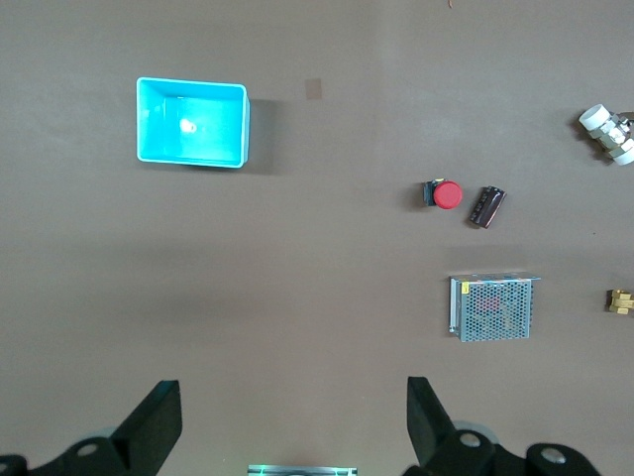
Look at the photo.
Question: Please give the three-axis offset from the jaws to the red round cap located at [448, 193]. Tell me briefly.
Answer: The red round cap located at [448, 193] is 18.5 cm right, 9.6 cm up and 36.9 cm forward.

